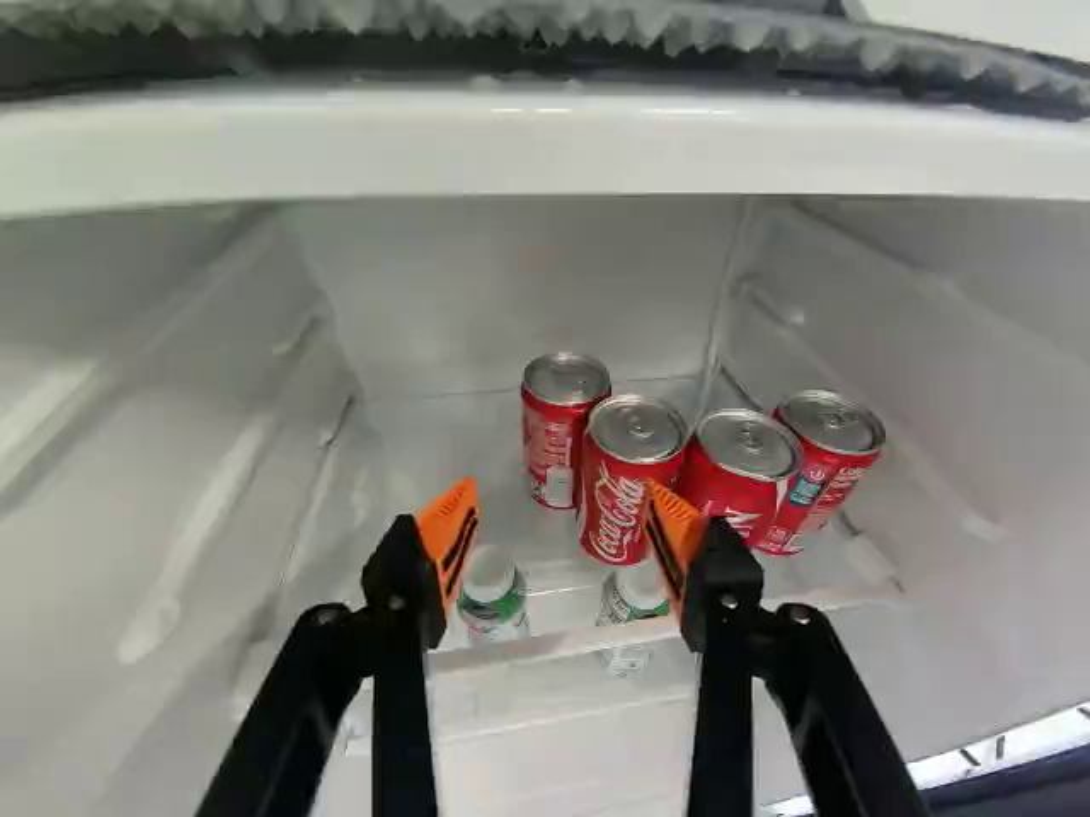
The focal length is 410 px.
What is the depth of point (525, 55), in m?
0.07
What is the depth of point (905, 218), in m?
0.23
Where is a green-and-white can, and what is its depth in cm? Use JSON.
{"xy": [494, 586], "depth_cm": 30.0}
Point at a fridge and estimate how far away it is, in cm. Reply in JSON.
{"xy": [290, 279], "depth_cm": 29.3}
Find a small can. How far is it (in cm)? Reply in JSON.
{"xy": [566, 383], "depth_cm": 25.0}
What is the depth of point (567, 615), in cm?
41.5
